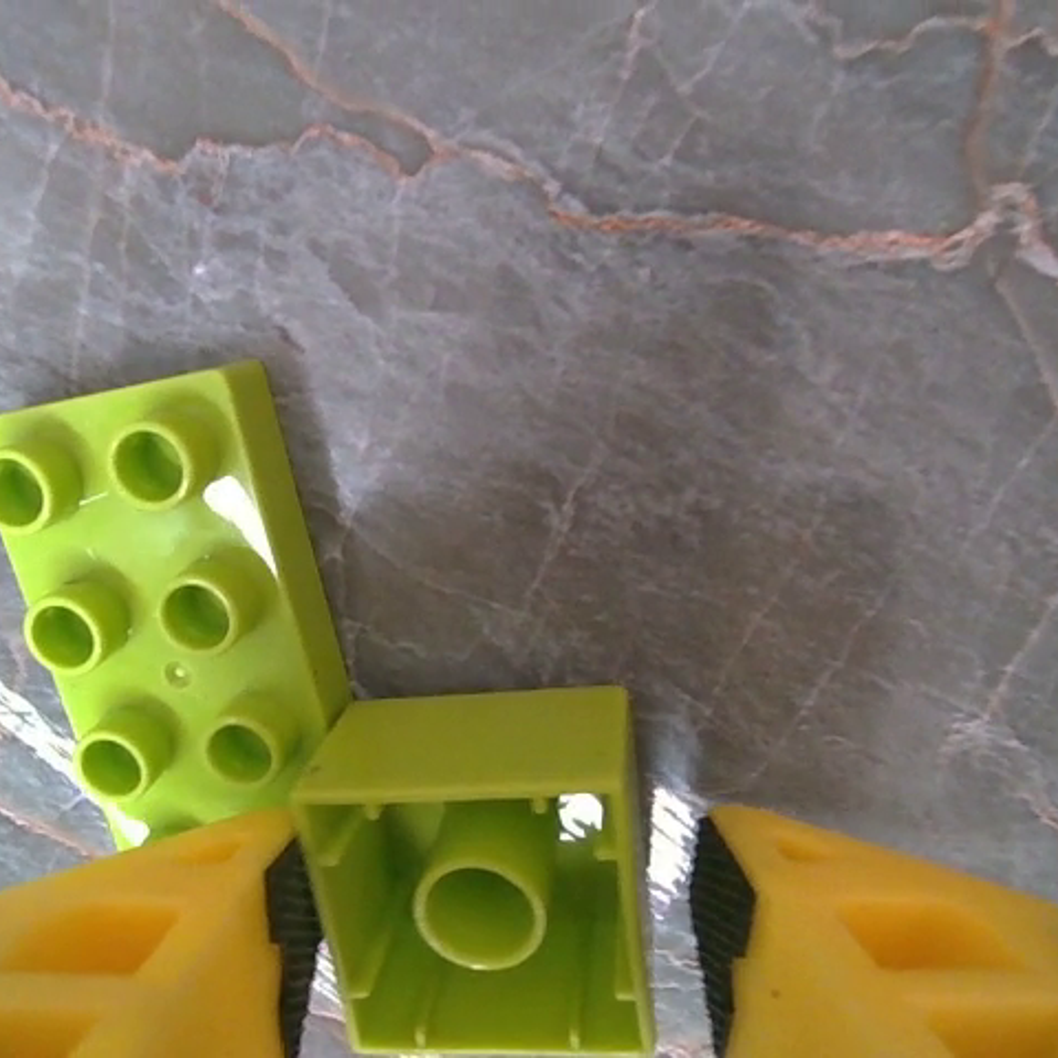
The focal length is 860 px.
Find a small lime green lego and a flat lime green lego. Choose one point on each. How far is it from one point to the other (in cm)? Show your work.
Small lime green lego: at (479, 884), depth ≈ 9.1 cm
Flat lime green lego: at (155, 598), depth ≈ 9.3 cm
Offset in the image plane ≈ 4.6 cm
Depth offset = 9.3 - 9.1 = 0.2 cm
Straight-line distance = sqrt(offset in the image plane^2 + depth offset^2) = sqrt(4.6^2 + 0.2^2) = 4.6 cm
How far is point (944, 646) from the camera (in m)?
0.091
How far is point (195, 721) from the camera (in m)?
0.096
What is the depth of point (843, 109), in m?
0.078
